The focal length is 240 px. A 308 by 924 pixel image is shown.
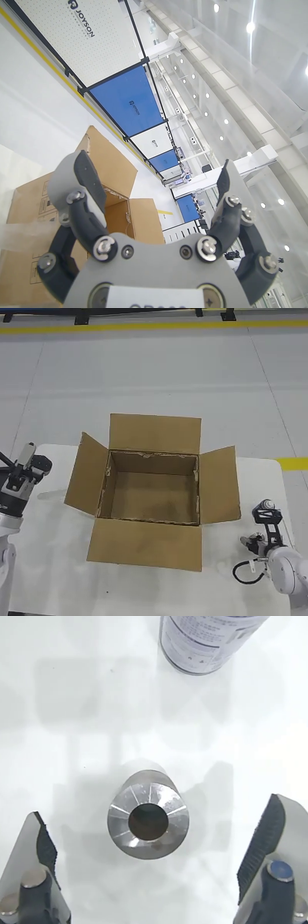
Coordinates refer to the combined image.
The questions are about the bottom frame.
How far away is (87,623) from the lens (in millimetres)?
145

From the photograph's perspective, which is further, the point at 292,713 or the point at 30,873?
the point at 292,713

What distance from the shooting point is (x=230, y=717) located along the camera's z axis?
0.151 m

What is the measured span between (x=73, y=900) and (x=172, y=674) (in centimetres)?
16.9

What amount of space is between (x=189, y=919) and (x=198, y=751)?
126mm

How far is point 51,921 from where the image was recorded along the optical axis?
66 mm

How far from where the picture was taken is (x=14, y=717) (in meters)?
0.154

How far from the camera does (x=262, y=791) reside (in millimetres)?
157

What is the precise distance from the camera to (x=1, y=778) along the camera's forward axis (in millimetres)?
160

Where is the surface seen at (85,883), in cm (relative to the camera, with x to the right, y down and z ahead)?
(-5.0, 8.3, 17.0)

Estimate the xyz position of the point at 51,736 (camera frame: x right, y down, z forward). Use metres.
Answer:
(-0.064, -0.019, 0.155)

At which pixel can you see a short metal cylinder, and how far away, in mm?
(150,825), 109 mm

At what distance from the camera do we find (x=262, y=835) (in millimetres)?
90

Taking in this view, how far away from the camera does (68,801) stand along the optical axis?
161mm

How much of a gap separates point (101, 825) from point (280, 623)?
0.547 ft

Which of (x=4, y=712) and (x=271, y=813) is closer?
(x=271, y=813)

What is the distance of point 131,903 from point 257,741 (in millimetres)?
144
